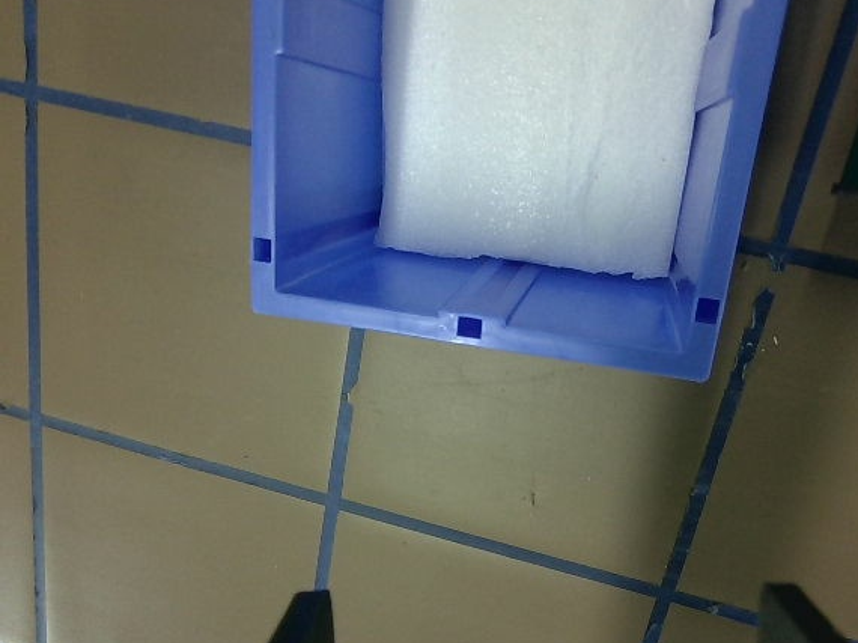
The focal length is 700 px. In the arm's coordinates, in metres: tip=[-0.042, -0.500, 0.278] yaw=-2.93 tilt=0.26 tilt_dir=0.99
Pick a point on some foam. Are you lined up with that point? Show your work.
Foam: pixel (539, 110)
Spot straight below the gripper: (592, 316)
Gap right in the image: about -0.030 m
Gap up in the image: about 0.119 m
Image right, in the arm's axes = (cos(yaw), sin(yaw)) = (cos(-2.93), sin(-2.93)) = (-0.978, -0.210)
Image up, in the arm's axes = (-sin(yaw), cos(yaw)) = (0.210, -0.978)
Move = gap right * image right + gap up * image up = -0.030 * (-0.978, -0.210) + 0.119 * (0.210, -0.978) = (0.054, -0.110) m
Goal = tip + move = (-0.042, -0.500) + (0.054, -0.110) = (0.012, -0.610) m
Distance to move = sqrt(0.054^2 + (-0.110)^2) = 0.123 m
Lined up (within 0.02 m)? 0.123 >= 0.02, so no
